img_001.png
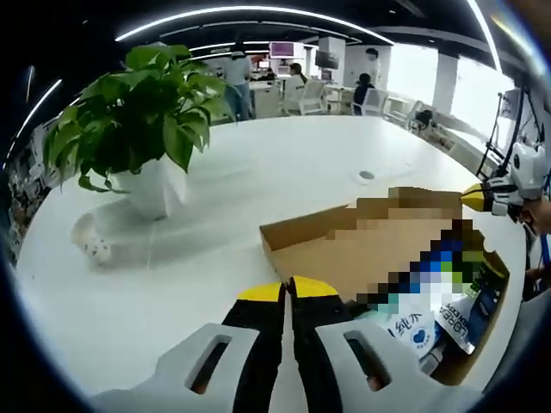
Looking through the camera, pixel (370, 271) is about 18.6 cm away.
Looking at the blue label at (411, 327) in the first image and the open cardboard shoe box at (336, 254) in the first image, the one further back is the open cardboard shoe box.
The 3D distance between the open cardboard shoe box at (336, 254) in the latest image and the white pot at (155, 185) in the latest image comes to 30.6 cm.
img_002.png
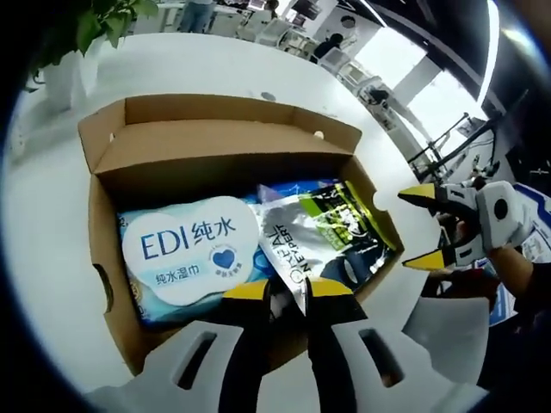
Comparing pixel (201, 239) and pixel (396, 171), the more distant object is pixel (396, 171).
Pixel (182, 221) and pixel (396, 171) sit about 67.1 cm from each other.
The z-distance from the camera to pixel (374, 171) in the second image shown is 46.3 cm.
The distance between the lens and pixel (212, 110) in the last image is 23.6 cm.
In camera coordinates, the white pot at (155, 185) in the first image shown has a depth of 25.9 cm.
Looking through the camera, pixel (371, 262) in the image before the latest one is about 19.6 cm away.
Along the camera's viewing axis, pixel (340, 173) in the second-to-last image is 43.2 cm out.
